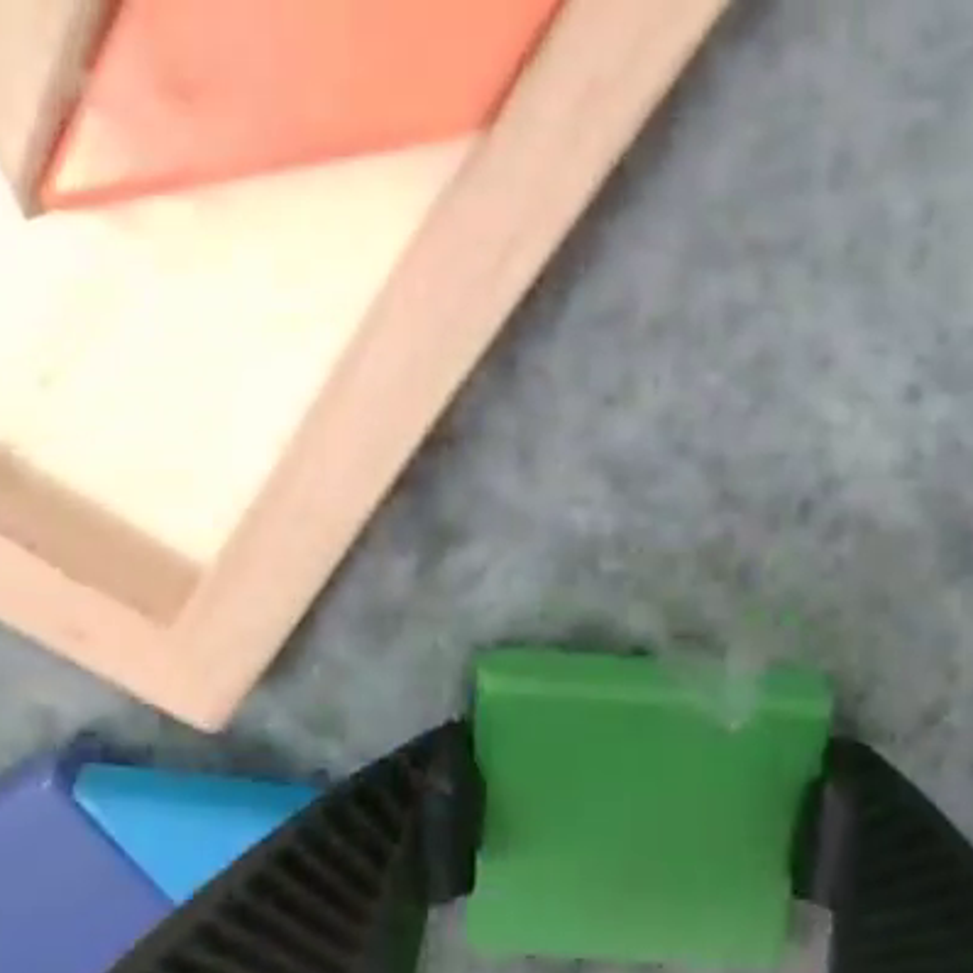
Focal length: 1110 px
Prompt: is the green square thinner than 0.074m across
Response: Yep.

